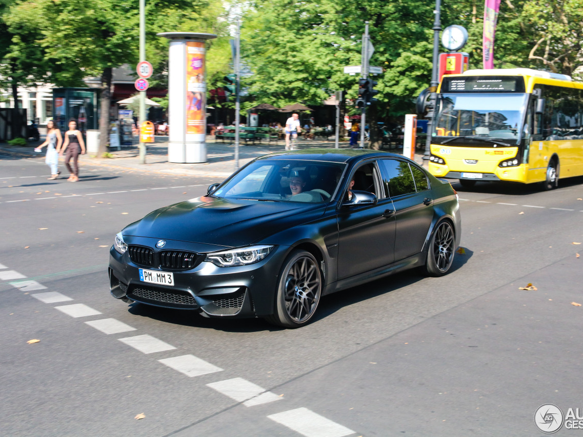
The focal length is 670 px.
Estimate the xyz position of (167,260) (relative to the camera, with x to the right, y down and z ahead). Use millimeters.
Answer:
(-1016, 344, 5442)

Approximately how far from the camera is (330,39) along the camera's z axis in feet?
98.8

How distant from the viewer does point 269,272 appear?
538 cm

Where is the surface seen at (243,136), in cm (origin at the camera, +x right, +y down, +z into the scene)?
(-296, -508, 4124)

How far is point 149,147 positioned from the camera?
1433 inches

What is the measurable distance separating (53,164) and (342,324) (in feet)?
50.7

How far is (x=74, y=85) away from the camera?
30.5 metres

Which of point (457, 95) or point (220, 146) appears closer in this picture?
point (457, 95)

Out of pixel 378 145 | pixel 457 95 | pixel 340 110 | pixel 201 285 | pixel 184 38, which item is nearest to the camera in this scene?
pixel 201 285

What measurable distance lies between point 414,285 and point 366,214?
1418 millimetres

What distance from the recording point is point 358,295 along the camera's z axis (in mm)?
7050

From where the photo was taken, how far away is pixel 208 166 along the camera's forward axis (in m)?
25.3

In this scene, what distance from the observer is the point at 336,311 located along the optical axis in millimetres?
6410

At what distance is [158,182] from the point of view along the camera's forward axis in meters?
19.7

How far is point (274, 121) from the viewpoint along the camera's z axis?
6089 centimetres

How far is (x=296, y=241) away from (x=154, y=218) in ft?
4.49

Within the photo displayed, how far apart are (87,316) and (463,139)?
13651 millimetres

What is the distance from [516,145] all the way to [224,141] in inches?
1099

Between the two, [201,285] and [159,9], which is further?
[159,9]

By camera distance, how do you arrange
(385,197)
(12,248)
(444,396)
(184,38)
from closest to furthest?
(444,396) < (385,197) < (12,248) < (184,38)

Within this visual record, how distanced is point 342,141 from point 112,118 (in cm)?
1558

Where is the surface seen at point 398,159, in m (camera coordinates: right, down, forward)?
(1.21, -0.67, 7.58)

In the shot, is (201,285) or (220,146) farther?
(220,146)
